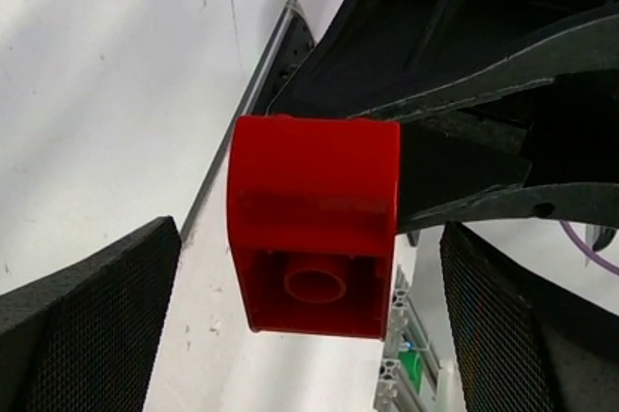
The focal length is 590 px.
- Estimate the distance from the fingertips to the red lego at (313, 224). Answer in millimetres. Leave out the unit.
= 43
